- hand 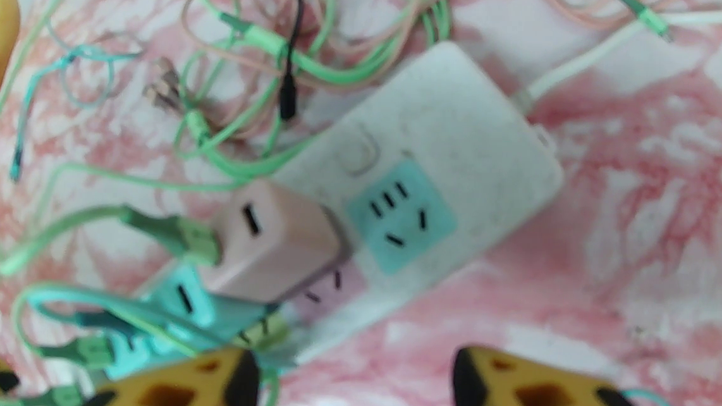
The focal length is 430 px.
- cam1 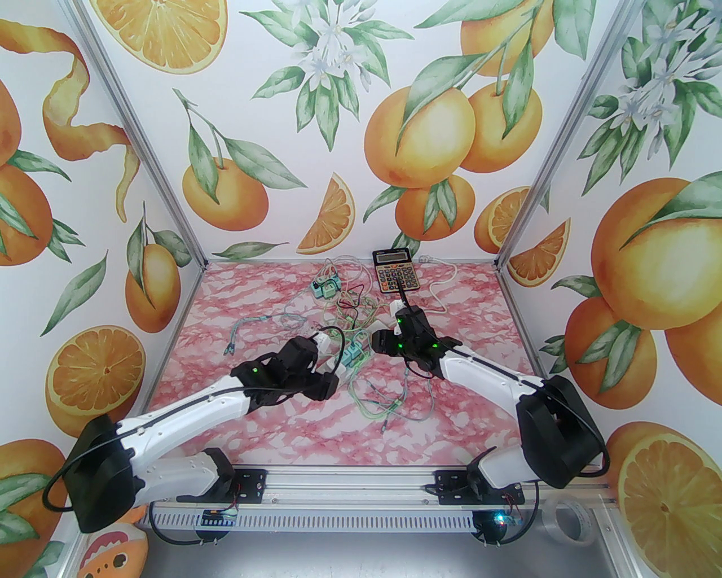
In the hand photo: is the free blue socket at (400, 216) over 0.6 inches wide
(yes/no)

Yes.

